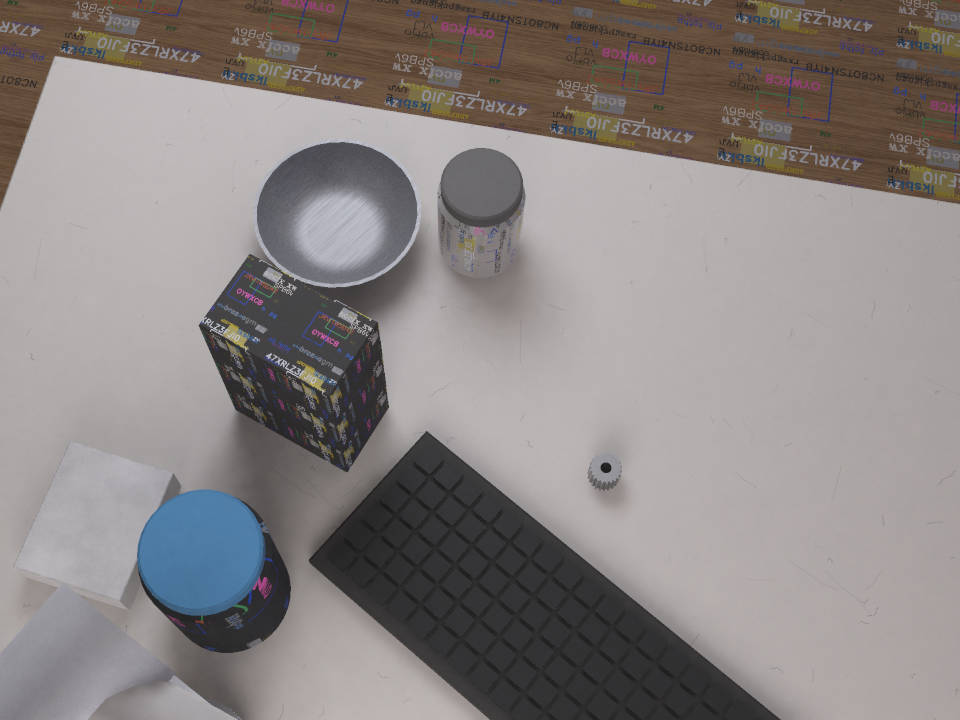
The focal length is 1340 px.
the gear at pixel (607,466) observed depth: 996 mm
camera range gap pixel (871,30) over the jar at pixel (480,212): 958 mm
3D dist the keyboard at pixel (512,605) to the jar at pixel (480,212): 285 mm
the keyboard at pixel (512,605) camera distance: 950 mm
